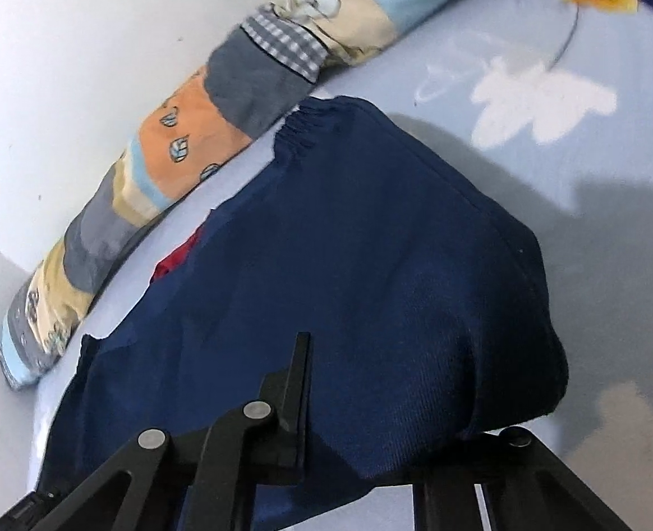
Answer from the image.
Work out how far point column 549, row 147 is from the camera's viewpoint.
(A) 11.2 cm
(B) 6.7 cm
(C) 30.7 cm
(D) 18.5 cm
D
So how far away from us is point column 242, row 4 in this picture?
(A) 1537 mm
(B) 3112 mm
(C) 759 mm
C
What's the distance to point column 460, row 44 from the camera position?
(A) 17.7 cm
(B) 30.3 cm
B
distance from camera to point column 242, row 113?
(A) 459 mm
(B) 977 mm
A
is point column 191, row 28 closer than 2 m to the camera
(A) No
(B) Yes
B
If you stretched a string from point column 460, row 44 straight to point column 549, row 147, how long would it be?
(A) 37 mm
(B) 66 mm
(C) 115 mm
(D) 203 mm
D
